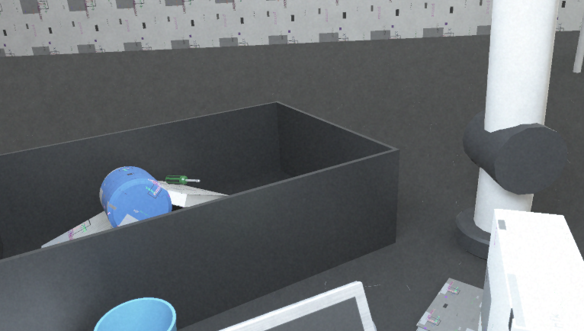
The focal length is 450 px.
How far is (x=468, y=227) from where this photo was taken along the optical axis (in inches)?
29.12

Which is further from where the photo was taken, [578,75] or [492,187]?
[578,75]

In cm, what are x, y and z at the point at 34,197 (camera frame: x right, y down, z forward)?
(-47.6, 5.9, 82.3)

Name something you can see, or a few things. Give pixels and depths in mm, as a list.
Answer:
- jar [133,196]: 574 mm
- screwdriver [178,180]: 820 mm

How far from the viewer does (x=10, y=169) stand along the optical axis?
78.8 centimetres

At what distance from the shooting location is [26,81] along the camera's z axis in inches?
93.77

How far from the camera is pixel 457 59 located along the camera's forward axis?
2.350 meters

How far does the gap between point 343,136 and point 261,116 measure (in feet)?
0.848

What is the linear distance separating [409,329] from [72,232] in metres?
0.522

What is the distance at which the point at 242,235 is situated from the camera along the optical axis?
60.5 cm

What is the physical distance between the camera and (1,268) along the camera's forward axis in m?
0.462

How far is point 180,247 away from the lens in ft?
1.845

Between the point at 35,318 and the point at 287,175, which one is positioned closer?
the point at 35,318

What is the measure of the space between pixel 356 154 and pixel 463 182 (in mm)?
318

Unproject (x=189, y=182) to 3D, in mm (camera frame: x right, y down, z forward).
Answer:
(-223, 37, 973)

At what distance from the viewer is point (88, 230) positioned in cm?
69.5

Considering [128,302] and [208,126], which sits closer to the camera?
[128,302]

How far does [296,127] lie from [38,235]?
0.550 m
